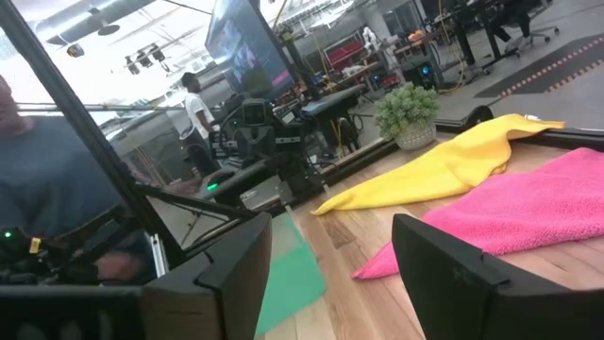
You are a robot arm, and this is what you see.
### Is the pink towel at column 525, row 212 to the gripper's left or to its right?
right

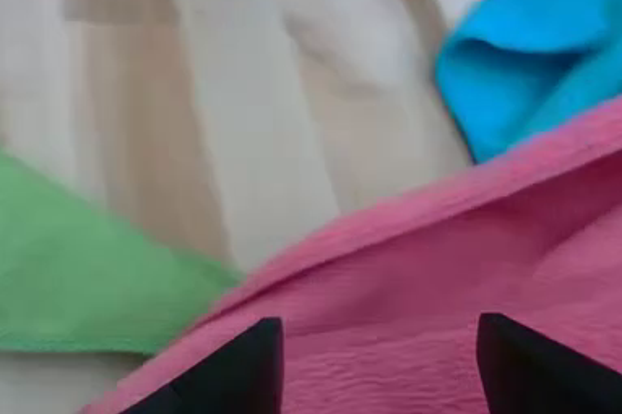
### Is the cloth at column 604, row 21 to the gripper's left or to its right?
right

